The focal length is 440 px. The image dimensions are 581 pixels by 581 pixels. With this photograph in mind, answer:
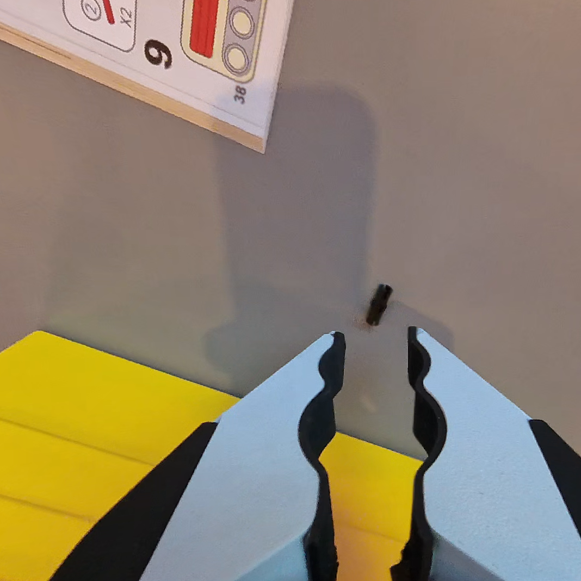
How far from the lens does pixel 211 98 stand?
0.147m

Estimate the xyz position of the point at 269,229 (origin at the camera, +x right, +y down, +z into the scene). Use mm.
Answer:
(-4, -18, 162)

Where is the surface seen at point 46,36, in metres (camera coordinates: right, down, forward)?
(-0.062, -0.065, 0.153)

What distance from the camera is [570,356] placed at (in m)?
0.151

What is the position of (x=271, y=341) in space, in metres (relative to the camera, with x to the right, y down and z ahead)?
(-0.005, 0.023, 0.186)

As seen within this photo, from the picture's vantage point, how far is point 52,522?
13.5 centimetres

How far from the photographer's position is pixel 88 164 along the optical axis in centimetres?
17.0

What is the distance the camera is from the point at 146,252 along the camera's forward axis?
0.592ft

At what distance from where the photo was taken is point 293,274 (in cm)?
16.8

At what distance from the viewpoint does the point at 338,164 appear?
0.477 ft

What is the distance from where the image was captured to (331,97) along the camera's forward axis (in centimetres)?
13.8

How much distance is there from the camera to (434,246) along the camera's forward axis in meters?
0.148
